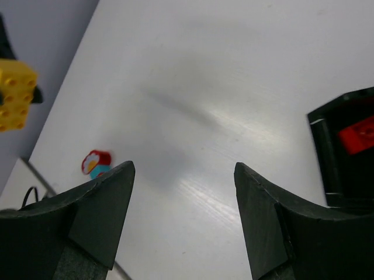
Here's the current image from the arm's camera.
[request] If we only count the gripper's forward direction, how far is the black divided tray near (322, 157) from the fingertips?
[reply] ~8.2 centimetres.
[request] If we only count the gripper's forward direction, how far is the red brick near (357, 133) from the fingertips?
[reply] ~10.2 centimetres.
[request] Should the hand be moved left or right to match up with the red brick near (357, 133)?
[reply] Right.
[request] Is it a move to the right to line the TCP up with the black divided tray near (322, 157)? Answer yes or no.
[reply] Yes.
